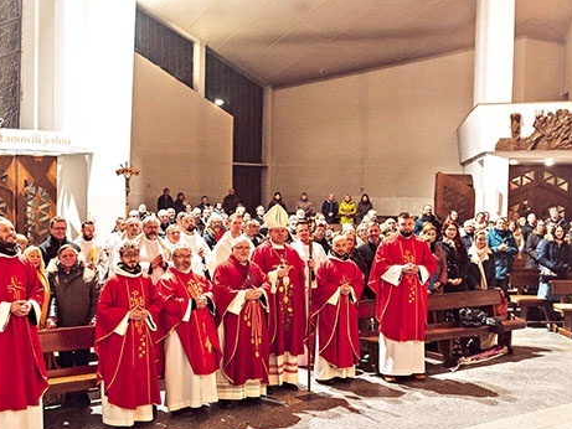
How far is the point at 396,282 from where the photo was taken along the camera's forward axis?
8366mm

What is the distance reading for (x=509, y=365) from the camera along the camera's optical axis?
30.2 feet

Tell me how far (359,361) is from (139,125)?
13907 mm

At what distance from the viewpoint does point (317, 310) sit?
8.17m

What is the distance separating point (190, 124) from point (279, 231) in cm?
1486

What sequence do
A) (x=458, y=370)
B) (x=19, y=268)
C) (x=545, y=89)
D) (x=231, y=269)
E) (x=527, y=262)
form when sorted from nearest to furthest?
1. (x=19, y=268)
2. (x=231, y=269)
3. (x=458, y=370)
4. (x=527, y=262)
5. (x=545, y=89)

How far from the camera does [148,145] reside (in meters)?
21.1

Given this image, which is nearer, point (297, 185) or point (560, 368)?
point (560, 368)

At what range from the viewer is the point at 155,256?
882 cm

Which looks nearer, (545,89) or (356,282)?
(356,282)

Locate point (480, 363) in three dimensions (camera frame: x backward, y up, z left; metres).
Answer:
(-9.24, -1.75, -2.28)

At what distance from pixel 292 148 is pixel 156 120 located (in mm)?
6097

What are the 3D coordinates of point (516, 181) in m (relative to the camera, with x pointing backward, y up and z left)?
(-20.06, 0.83, -5.82)

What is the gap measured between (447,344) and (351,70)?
16.8 meters

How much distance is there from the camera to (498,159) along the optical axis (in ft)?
56.9

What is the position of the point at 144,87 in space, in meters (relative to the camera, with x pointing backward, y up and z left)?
(-20.84, 3.38, 3.76)

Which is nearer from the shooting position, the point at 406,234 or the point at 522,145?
the point at 406,234

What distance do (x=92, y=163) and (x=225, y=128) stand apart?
30.1 feet

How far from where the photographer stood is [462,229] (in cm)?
1247

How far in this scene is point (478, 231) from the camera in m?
10.7

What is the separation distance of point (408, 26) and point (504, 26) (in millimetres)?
4394

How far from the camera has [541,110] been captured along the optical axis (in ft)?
54.5

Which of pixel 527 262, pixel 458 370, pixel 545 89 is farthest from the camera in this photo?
pixel 545 89
